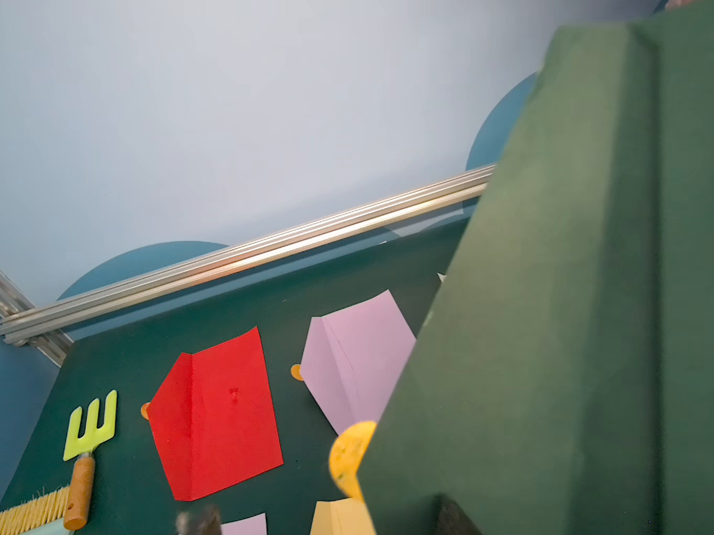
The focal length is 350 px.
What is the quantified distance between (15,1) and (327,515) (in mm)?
590

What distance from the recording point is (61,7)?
38.4cm

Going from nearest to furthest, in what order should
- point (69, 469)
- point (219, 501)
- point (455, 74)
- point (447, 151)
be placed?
point (219, 501)
point (69, 469)
point (455, 74)
point (447, 151)

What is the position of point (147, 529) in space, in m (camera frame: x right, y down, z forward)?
(-0.225, 0.263, 0.333)

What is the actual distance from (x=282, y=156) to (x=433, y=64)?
235 millimetres

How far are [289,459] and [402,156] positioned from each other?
0.44 metres

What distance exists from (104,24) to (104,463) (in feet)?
1.59

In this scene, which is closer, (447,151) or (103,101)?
(103,101)

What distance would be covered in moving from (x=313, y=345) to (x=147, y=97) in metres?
0.36

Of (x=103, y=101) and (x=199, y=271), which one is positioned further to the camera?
(x=199, y=271)

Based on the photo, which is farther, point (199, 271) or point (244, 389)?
point (199, 271)

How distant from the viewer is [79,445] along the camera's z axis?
1.362 ft

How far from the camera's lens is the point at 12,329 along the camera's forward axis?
494mm

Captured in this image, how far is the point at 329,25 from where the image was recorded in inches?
18.16

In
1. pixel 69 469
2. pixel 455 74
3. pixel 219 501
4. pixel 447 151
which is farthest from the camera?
pixel 447 151

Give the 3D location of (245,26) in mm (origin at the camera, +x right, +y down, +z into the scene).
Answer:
(-135, -263, 439)

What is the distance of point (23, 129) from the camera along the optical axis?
42.7 cm

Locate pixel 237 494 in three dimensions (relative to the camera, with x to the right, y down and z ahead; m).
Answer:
(-0.129, 0.229, 0.347)

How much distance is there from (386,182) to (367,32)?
18.9 cm

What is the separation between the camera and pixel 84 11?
0.39m

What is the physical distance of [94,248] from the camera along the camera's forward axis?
52.3 centimetres

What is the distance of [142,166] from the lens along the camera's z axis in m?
0.49

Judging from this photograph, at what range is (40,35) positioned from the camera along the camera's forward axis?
391 mm
